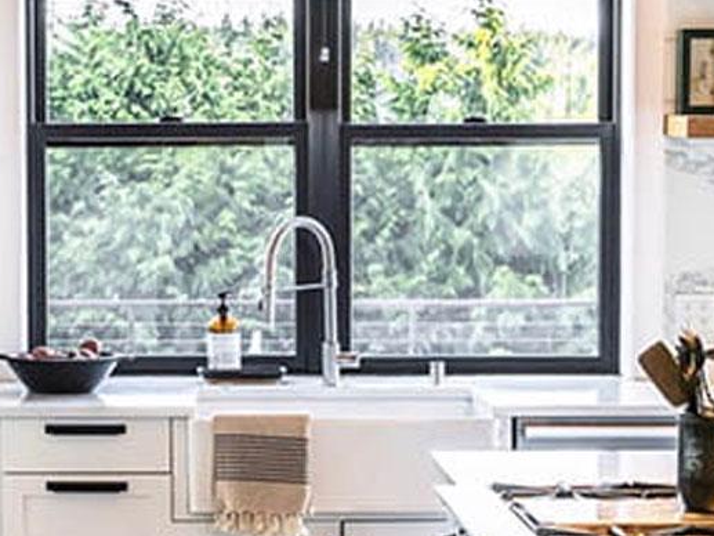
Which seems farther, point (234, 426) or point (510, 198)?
point (510, 198)

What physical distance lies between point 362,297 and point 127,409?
1054mm

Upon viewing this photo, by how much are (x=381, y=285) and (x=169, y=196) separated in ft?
2.37

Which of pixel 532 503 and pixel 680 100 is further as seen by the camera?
pixel 680 100

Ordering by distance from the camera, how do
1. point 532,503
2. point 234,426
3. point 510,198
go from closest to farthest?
point 532,503
point 234,426
point 510,198

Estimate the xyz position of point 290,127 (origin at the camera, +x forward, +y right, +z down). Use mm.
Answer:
(5276, -206, -437)

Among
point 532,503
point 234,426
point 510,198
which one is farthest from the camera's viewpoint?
point 510,198

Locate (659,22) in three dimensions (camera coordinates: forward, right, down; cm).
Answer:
(513, 91, -74)

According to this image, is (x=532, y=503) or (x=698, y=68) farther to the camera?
(x=698, y=68)

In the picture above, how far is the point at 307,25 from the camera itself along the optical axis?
526 cm

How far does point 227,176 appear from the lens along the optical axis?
530 centimetres

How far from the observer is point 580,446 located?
15.0 ft

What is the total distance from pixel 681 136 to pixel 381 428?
125 centimetres

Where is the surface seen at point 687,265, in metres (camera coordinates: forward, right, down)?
(5.16, 0.99, -0.01)

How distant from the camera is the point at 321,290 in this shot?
5.27m

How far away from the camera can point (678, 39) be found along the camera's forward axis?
508 centimetres

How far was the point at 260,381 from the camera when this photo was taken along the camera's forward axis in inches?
198

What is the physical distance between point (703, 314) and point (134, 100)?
186 cm

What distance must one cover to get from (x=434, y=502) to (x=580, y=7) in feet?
5.55

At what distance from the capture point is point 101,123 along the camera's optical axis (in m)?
5.24

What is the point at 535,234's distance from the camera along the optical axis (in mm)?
5372

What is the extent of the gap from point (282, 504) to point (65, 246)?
1.25 m

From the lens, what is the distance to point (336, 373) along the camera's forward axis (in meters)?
5.07
